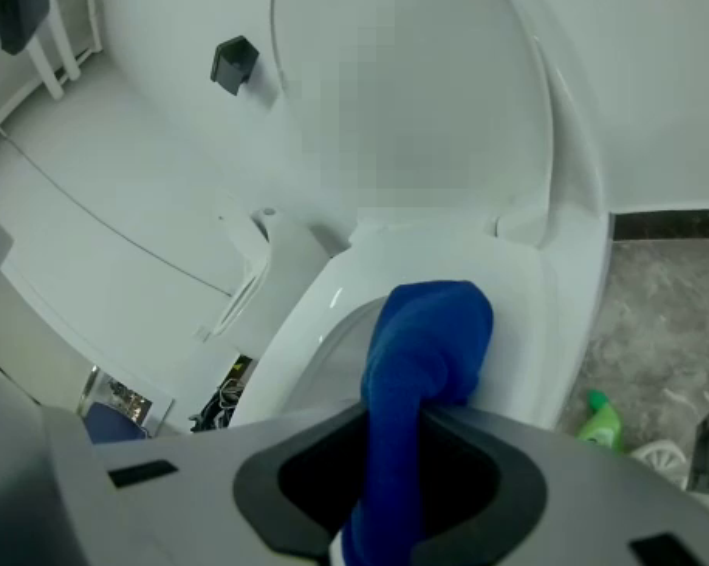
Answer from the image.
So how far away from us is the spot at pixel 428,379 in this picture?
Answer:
approx. 91mm
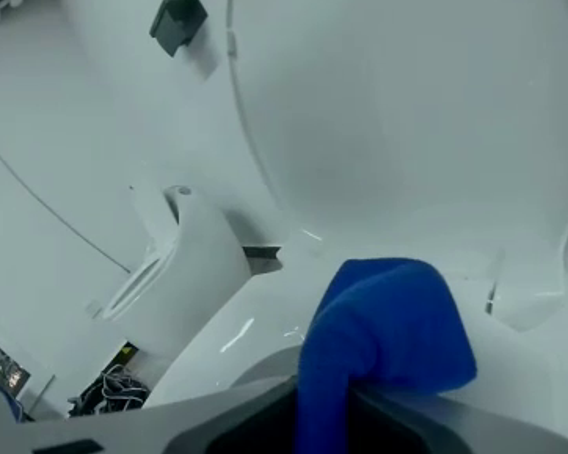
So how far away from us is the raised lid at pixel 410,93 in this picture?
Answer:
approx. 159mm
